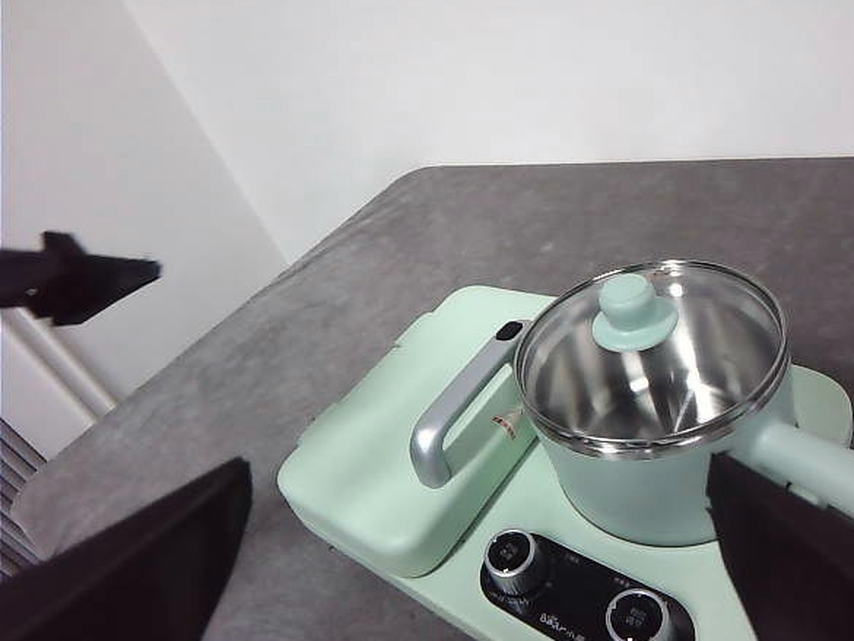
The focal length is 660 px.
The forward offset of the lid @ (640, 365) from the gripper's fingertips along the gripper's pointing direction is 26.1 cm.
Lining my fingers up with the lid @ (640, 365) takes a sideways move of 9.8 cm right.
